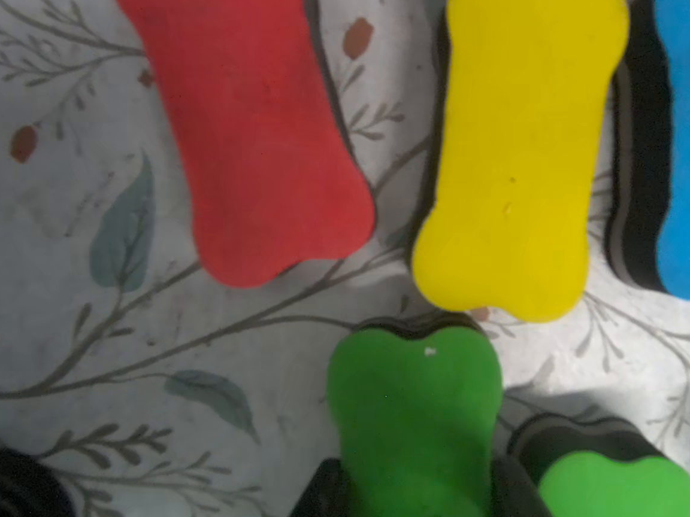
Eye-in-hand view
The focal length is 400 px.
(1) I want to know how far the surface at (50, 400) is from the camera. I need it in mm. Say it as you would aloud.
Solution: One hundred fourteen millimetres.
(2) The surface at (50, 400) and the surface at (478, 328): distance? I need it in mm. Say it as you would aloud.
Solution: One hundred seven millimetres.
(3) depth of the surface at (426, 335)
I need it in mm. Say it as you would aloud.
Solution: Eighty-eight millimetres.
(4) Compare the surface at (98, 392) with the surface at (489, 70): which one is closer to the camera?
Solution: The surface at (489, 70).
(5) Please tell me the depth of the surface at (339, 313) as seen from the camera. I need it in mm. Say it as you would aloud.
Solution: One hundred five millimetres.
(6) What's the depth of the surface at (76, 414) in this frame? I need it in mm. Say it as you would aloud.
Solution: One hundred fourteen millimetres.
